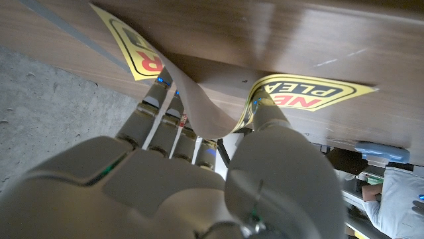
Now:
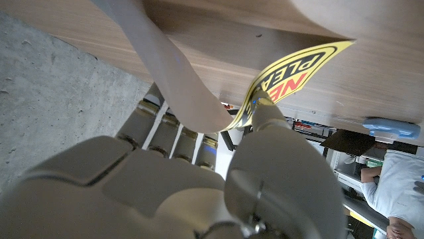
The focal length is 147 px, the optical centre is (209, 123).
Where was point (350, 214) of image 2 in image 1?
[354, 234]
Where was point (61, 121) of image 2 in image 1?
[57, 146]
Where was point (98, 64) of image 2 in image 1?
[98, 89]
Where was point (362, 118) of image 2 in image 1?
[353, 141]
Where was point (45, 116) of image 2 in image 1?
[42, 142]
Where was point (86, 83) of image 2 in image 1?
[85, 108]
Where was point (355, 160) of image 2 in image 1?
[355, 176]
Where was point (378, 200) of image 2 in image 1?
[383, 220]
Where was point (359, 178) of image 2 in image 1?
[361, 196]
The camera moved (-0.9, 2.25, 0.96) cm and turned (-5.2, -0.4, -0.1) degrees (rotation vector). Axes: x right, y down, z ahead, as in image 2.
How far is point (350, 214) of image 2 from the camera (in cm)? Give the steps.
Same point in image 1: (354, 234)
Lens distortion: small, but non-square pixels can throw off triangulation
Depth ~ 190.8 cm
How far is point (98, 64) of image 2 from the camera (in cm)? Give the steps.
Same point in image 1: (98, 89)
Lens distortion: small, but non-square pixels can throw off triangulation
Depth ~ 41.4 cm
